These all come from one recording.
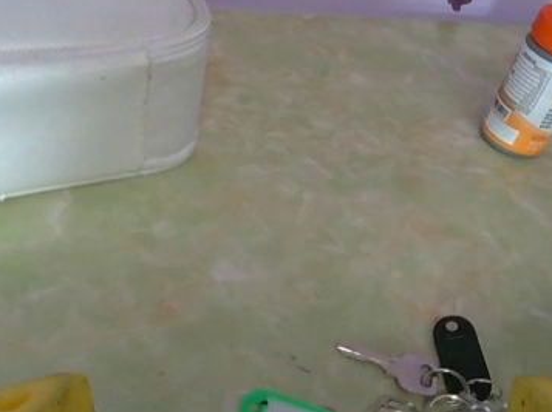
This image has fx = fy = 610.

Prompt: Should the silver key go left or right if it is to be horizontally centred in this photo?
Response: Left

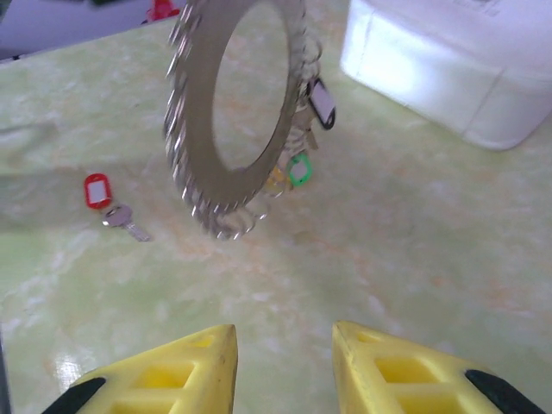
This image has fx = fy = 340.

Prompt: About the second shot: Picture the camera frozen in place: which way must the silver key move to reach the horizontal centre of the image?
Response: Right

